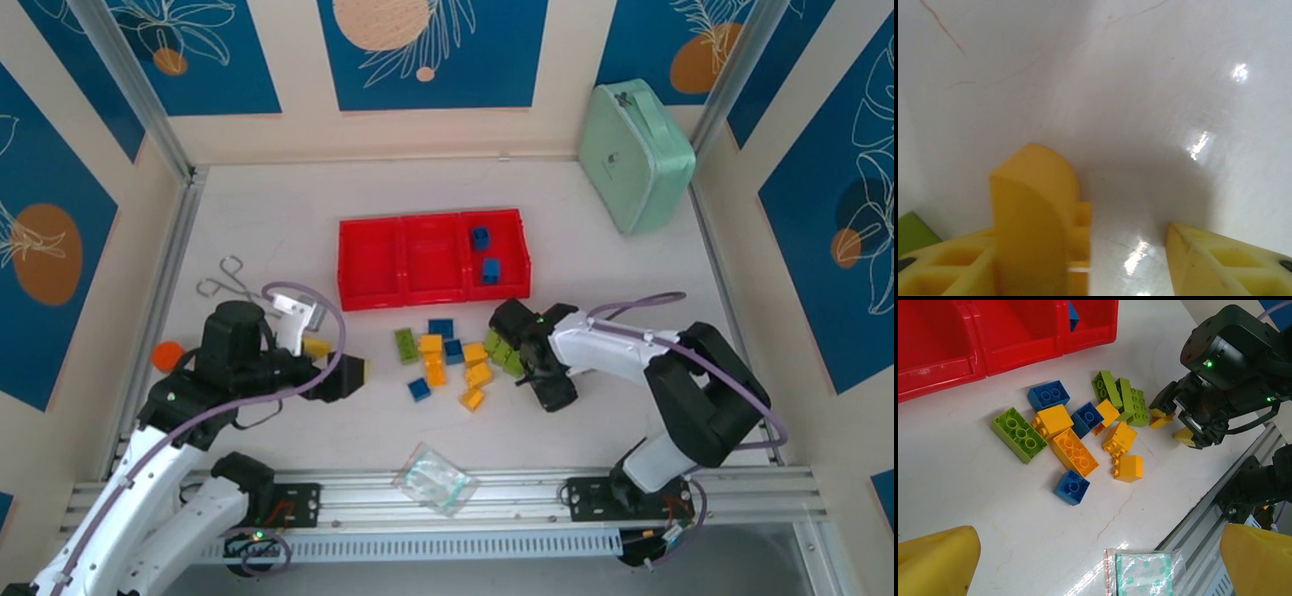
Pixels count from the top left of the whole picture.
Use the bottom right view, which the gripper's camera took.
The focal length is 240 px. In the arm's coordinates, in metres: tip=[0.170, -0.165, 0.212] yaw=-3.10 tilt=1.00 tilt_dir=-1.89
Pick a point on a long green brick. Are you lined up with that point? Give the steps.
Long green brick: pixel (1020, 434)
Spot straight below the gripper: (1007, 555)
Gap right in the picture ≈ -0.008 m, ignoring height (the point only appears right of the landing spot because of the viewpoint)
Gap up in the picture ≈ 0.134 m
Picture right, in the arm's axes = (cos(yaw), sin(yaw)) = (cos(-3.10), sin(-3.10)) = (-0.999, -0.042)
Picture up, in the arm's axes = (-sin(yaw), cos(yaw)) = (0.042, -0.999)
Move = gap right × picture right + gap up × picture up = -0.008 × (-0.999, -0.042) + 0.134 × (0.042, -0.999) = (0.014, -0.134) m
New position = tip + move = (0.170, -0.165) + (0.014, -0.134) = (0.184, -0.299) m
Length of the move = √(0.014² + (-0.134)²) = 0.135 m
Lined up (within 0.02 m)? 0.135 ≥ 0.02, so no
